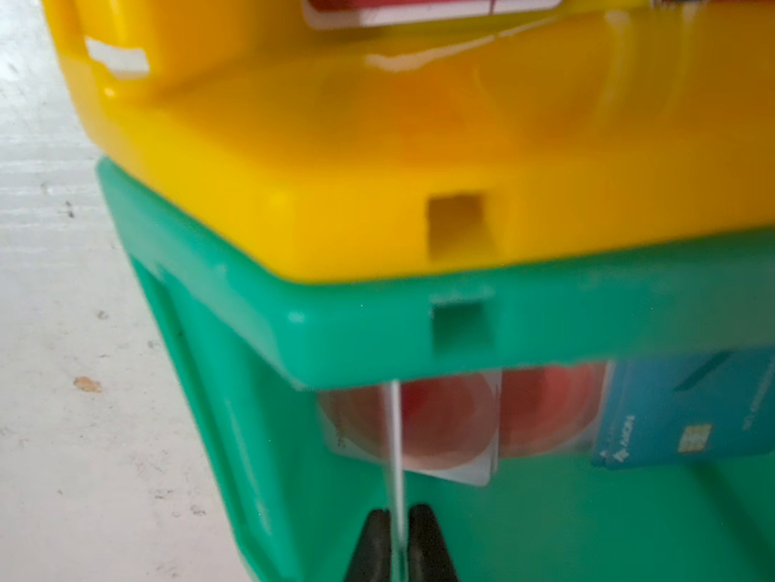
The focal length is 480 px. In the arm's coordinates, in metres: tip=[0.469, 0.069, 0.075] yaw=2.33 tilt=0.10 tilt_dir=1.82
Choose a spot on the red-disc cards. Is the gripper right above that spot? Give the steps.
Red-disc cards: at (448, 427)
Spot straight below the gripper: (381, 334)
Gap right in the image ≈ 0.018 m
Gap up in the image ≈ -0.016 m
Image right, in the arm's axes = (cos(yaw), sin(yaw)) = (cos(2.33), sin(2.33)) = (-0.688, 0.725)
Image up, in the arm's axes = (-sin(yaw), cos(yaw)) = (-0.725, -0.688)
Move = gap right × image right + gap up × image up = 0.018 × (-0.688, 0.725) + (-0.016) × (-0.725, -0.688) = (-0.001, 0.024) m
Target = tip + move = (0.469, 0.069) + (-0.001, 0.024) = (0.468, 0.093) m
Distance to move = √((-0.001)² + 0.024²) = 0.024 m
Lined up (within 0.02 m)? 0.024 ≥ 0.02, so no
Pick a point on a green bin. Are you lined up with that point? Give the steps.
Green bin: at (632, 310)
Spot straight below the gripper: (381, 334)
Gap right in the image ≈ 0.022 m
Gap up in the image ≈ 0.064 m
Image right, in the arm's axes = (cos(yaw), sin(yaw)) = (cos(2.33), sin(2.33)) = (-0.688, 0.725)
Image up, in the arm's axes = (-sin(yaw), cos(yaw)) = (-0.725, -0.688)
Move = gap right × image right + gap up × image up = 0.022 × (-0.688, 0.725) + 0.064 × (-0.725, -0.688) = (-0.062, -0.028) m
Target = tip + move = (0.469, 0.069) + (-0.062, -0.028) = (0.407, 0.041) m
Distance to move = √((-0.062)² + (-0.028)²) = 0.068 m
Lined up (within 0.02 m)? 0.068 ≥ 0.02, so no
